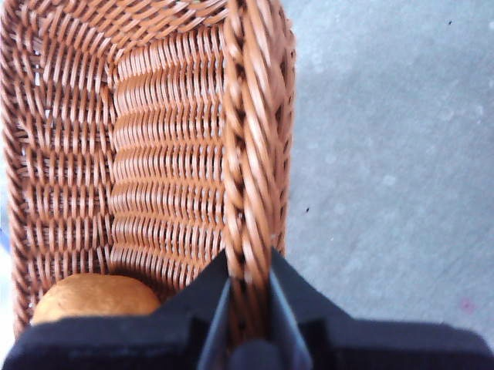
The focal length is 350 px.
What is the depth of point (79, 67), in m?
0.235
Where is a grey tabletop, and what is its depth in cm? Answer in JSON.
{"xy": [386, 154], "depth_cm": 34.8}
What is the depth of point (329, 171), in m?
0.366
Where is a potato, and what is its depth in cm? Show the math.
Pixel: (93, 297)
Edges: (40, 300), (152, 290)
Apparent size = sqrt((152 - 40)^2 + (300 - 290)^2) = 112 px
Actual size ≈ 6.5 cm
Distance = focal length * actual size / apparent size = 350 * 6.5 / 112 = 20.3 cm
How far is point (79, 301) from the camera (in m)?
0.193
